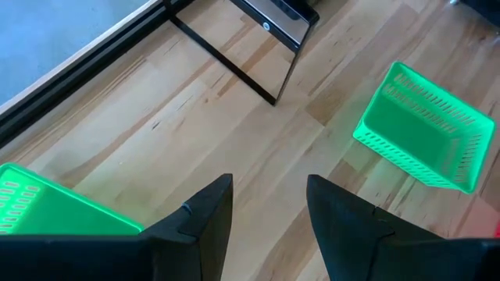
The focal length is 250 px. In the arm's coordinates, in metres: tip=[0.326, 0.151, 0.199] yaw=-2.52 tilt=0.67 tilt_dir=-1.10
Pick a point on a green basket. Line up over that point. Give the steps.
Green basket: at (420, 127)
Going straight down, the gripper lands at: (240, 211)
Error right in the picture ≈ 0.264 m
Error up in the picture ≈ 0.120 m
Picture right, in the arm's axes = (cos(yaw), sin(yaw)) = (cos(-2.52), sin(-2.52)) = (-0.813, -0.582)
Picture up, in the arm's axes = (-sin(yaw), cos(yaw)) = (0.582, -0.813)
Move = error right × picture right + error up × picture up = 0.264 × (-0.813, -0.582) + 0.120 × (0.582, -0.813) = (-0.145, -0.251) m
Goal = tip + move = (0.326, 0.151) + (-0.145, -0.251) = (0.181, -0.100) m
Distance to move = √((-0.145)² + (-0.251)²) = 0.290 m
Lined up before moving (within 0.02 m)? 0.290 ≥ 0.02, so no
